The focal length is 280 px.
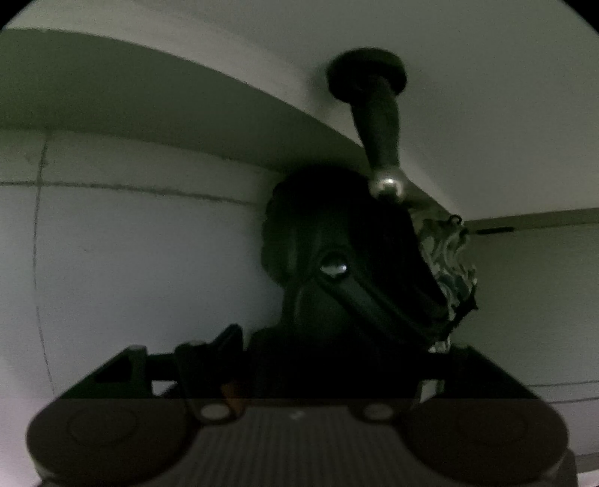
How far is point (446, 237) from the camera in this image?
327 millimetres

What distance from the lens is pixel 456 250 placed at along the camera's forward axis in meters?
0.333

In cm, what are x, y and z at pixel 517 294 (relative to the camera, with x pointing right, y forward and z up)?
(62.6, 58.7, -9.5)

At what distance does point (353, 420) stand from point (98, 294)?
0.155 m

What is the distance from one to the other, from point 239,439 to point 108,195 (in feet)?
0.524

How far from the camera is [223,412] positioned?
5.5cm

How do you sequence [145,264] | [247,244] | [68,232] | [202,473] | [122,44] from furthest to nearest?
[247,244]
[145,264]
[68,232]
[122,44]
[202,473]

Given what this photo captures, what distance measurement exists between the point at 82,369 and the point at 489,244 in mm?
848

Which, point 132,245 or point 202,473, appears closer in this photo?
point 202,473

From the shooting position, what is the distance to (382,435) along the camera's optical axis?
47 millimetres

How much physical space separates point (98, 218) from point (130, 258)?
0.033 metres

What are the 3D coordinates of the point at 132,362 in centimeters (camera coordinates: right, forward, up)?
(-5.4, 8.2, -3.5)

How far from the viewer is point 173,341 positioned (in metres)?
0.174

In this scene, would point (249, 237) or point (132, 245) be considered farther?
point (249, 237)

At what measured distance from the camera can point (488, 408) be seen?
4.8 centimetres

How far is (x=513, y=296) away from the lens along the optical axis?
595mm

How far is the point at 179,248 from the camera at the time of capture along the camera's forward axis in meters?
0.180

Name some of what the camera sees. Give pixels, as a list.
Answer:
- white wall [468, 94]
- black clog [337, 244]
- black door stop [374, 124]
